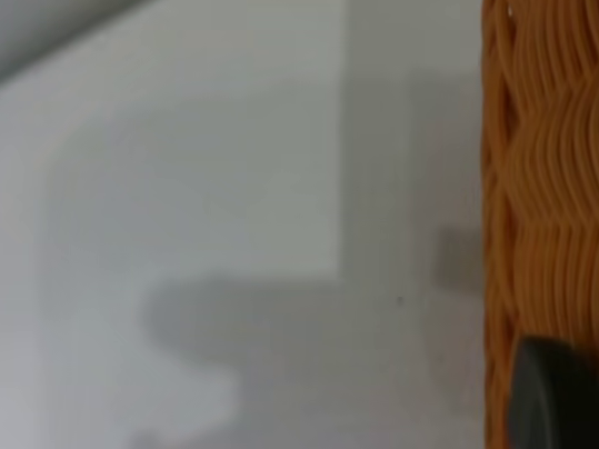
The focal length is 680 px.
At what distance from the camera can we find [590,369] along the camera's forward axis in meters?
0.11

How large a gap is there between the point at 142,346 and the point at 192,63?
0.390 feet

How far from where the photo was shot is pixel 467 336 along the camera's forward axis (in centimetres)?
26.9

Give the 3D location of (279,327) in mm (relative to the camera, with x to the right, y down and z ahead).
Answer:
(-8, 41, 270)

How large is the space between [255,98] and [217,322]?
0.10 m

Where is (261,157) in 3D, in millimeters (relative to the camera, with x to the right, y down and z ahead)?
(-16, -28, 283)

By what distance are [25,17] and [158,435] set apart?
17.5cm

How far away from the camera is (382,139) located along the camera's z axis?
0.937 feet

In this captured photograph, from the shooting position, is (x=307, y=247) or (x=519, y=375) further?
(x=307, y=247)

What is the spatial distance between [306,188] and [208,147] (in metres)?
0.04

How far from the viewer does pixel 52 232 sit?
0.28m

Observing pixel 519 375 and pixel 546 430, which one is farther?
pixel 519 375

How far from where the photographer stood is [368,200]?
0.920 feet

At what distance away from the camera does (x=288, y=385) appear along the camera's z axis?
266 millimetres

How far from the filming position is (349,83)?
0.951ft

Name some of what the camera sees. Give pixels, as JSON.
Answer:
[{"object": "orange weave", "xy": [585, 181]}]

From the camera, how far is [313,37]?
294 mm

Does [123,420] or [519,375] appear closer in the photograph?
[519,375]
